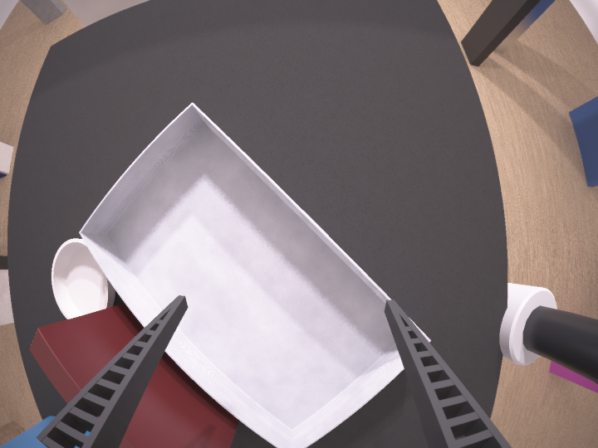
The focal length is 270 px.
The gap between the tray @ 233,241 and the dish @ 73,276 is 1 centimeter.
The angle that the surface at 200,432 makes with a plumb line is 0°.
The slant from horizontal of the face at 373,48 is 0°.
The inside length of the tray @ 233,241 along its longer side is 26 centimeters.
